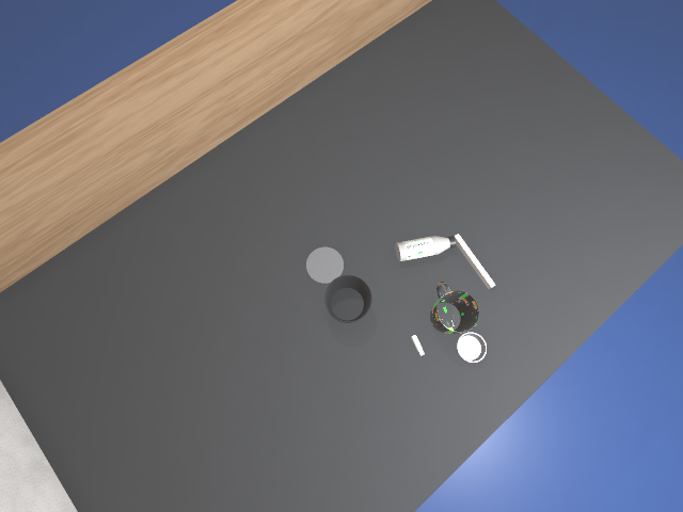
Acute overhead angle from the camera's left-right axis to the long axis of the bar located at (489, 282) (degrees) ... 59°
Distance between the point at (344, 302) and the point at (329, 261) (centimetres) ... 10.6 cm
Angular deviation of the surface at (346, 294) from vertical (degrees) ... 90°
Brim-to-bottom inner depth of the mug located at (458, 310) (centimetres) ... 10.3 cm
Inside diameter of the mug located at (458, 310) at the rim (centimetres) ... 8.8 cm
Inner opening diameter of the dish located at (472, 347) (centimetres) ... 6.2 cm
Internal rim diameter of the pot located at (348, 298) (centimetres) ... 10.3 cm
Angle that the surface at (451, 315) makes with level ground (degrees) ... 1°
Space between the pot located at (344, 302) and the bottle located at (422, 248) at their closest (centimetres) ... 11.3 cm
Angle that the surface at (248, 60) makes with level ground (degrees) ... 90°
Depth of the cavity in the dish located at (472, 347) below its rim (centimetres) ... 1.9 cm
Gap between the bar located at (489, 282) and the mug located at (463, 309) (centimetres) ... 8.9 cm
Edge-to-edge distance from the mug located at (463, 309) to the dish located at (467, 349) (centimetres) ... 1.2 cm
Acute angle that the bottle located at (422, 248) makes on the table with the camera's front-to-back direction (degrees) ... 75°
